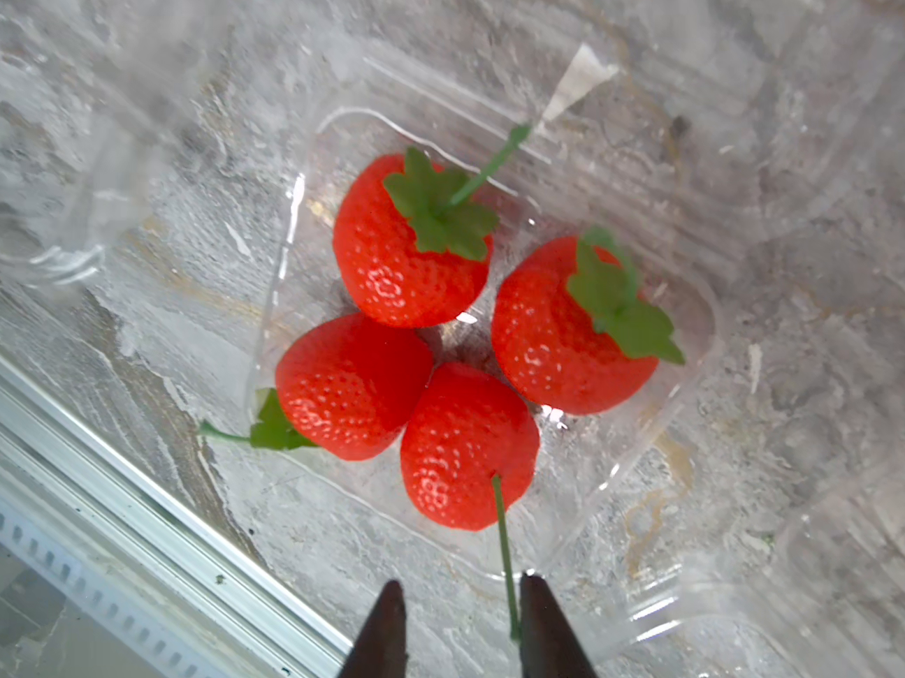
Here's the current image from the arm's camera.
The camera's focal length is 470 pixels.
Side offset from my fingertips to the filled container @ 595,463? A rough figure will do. 40 millimeters right
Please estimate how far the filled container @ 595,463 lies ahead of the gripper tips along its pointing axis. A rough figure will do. 58 millimeters
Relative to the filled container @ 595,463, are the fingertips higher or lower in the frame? lower
